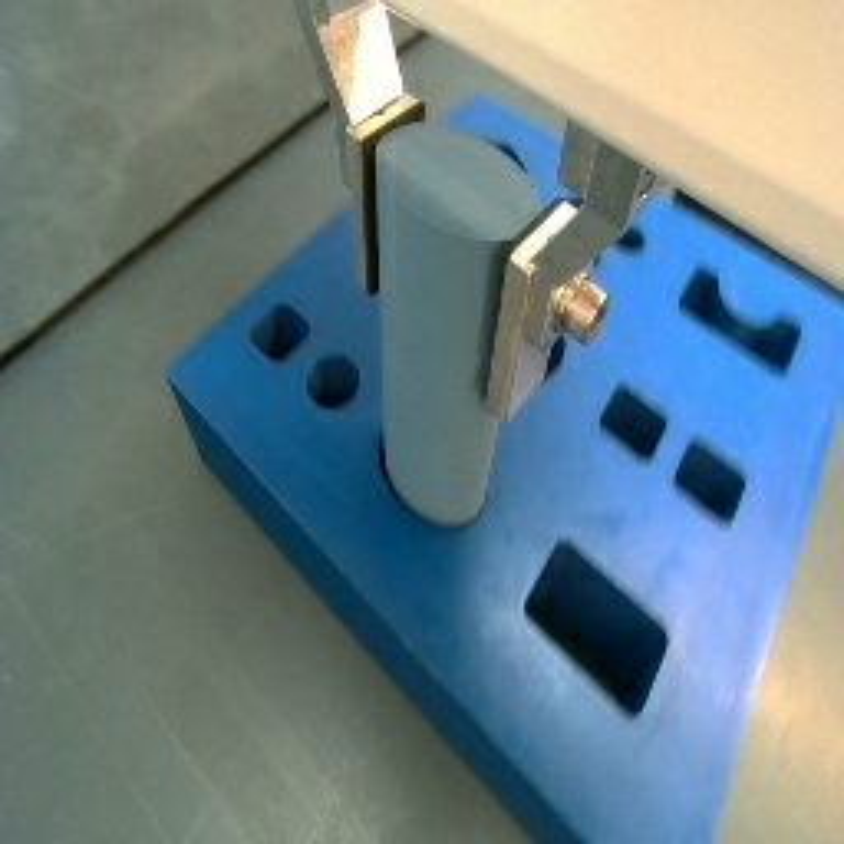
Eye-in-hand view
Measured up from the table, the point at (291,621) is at 0.0 inches.
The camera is 8.6 inches above the table.
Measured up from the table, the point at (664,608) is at 1.9 inches.
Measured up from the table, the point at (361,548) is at 1.9 inches.
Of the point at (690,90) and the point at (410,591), the point at (690,90) is higher.
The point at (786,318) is 1.9 inches above the table.
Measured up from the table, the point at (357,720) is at 0.0 inches.
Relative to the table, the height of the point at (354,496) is 2.0 inches.
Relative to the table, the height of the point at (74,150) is 1.8 inches.
